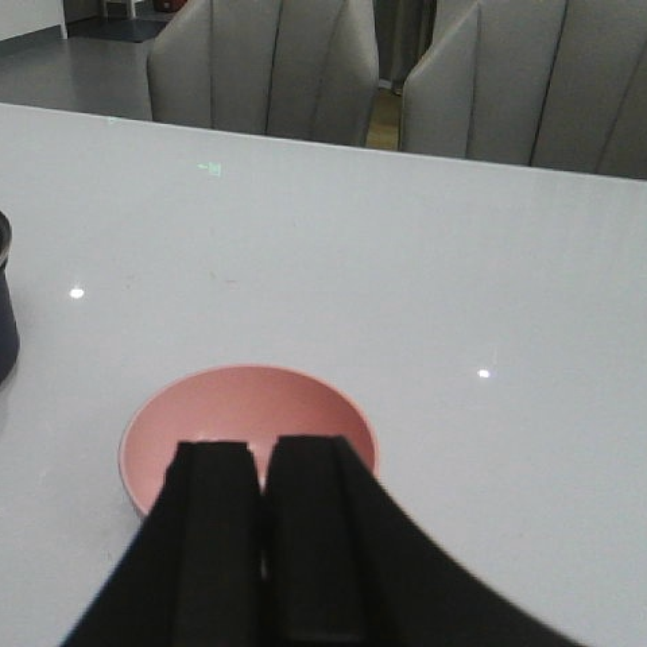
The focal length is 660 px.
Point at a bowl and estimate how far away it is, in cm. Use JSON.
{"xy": [248, 403], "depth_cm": 41.0}
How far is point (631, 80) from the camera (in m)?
1.102
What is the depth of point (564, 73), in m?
1.165
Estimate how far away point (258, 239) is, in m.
0.674
